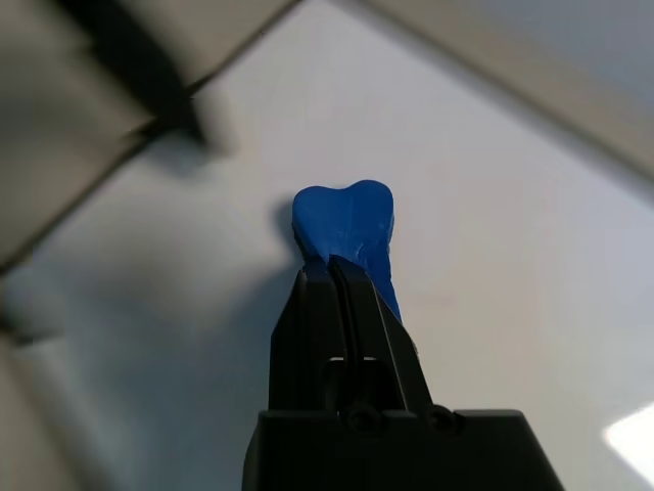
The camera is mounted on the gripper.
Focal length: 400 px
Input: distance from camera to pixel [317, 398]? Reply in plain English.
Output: Along the camera's viewing axis, pixel [317, 398] is 7.7 cm out.
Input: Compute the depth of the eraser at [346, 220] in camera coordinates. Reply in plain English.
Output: The eraser at [346, 220] lies at roughly 14.9 cm from the camera.
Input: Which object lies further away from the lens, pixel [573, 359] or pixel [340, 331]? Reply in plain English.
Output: Given pixel [573, 359] and pixel [340, 331], the farther one from the lens is pixel [573, 359].
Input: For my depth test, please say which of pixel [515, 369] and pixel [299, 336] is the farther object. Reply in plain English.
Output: Between pixel [515, 369] and pixel [299, 336], the one lying at greater depth is pixel [515, 369].
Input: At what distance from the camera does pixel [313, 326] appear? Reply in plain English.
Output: The distance between the lens and pixel [313, 326] is 9.1 cm.
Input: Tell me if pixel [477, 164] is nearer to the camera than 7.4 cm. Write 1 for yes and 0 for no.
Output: 0
